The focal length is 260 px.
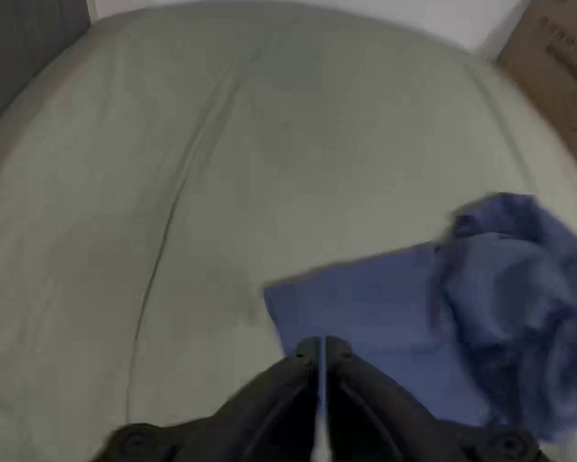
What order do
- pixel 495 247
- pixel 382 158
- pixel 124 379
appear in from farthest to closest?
pixel 382 158 > pixel 495 247 > pixel 124 379

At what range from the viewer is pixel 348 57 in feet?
1.167

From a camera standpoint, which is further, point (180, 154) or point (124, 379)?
point (180, 154)

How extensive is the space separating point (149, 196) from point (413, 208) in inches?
9.74

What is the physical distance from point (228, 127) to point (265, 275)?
158mm

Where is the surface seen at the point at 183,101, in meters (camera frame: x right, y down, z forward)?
(-0.126, -0.147, 0.266)

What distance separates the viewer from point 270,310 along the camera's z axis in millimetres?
184

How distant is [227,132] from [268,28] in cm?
28.8

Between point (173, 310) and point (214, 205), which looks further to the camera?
point (214, 205)

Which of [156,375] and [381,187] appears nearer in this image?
[156,375]

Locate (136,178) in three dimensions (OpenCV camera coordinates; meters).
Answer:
(-0.144, -0.048, 0.218)

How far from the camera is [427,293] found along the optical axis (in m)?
0.190

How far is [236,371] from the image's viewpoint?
163 mm

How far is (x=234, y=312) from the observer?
181 millimetres

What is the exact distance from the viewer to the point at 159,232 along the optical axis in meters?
0.200

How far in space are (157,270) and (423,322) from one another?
0.693 feet

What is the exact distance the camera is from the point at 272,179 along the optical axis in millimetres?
232

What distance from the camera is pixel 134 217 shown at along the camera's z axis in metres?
0.203

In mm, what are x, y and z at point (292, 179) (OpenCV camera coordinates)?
(3, -47, 234)

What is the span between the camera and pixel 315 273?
0.198m

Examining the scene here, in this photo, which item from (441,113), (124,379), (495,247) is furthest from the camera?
(441,113)

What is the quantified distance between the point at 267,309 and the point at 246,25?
470 mm

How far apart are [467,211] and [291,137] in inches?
8.22
